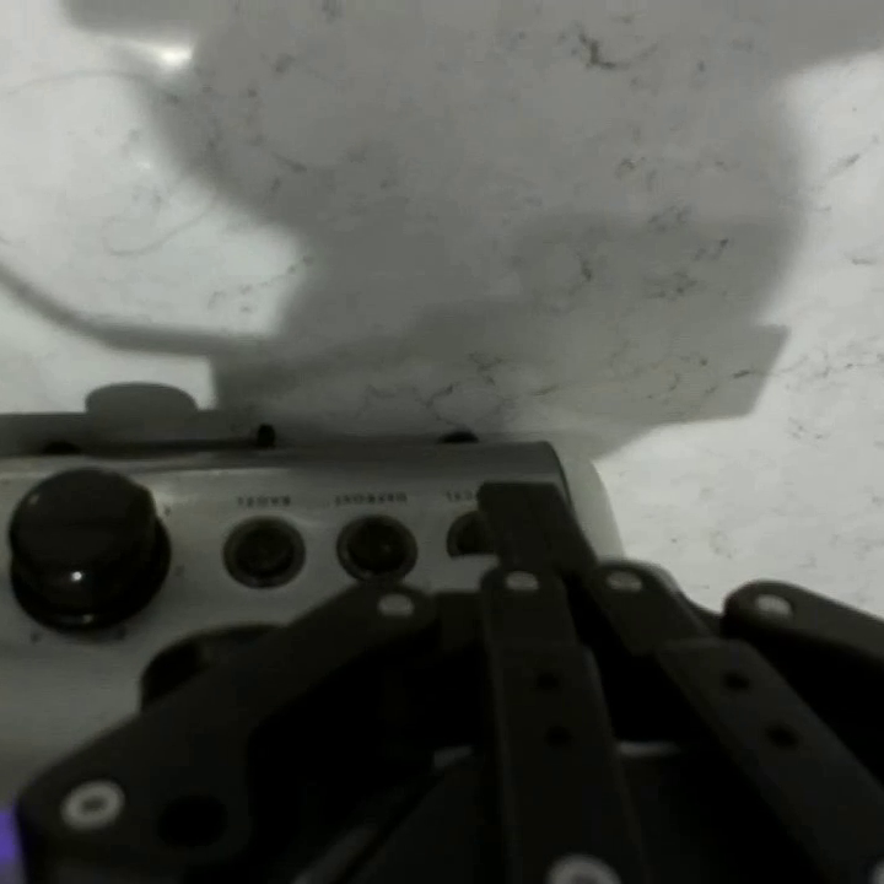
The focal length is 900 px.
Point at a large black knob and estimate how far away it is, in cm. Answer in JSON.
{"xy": [86, 535], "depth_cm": 16.7}
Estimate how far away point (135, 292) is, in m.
0.18
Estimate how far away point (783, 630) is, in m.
0.12
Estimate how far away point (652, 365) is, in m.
0.21
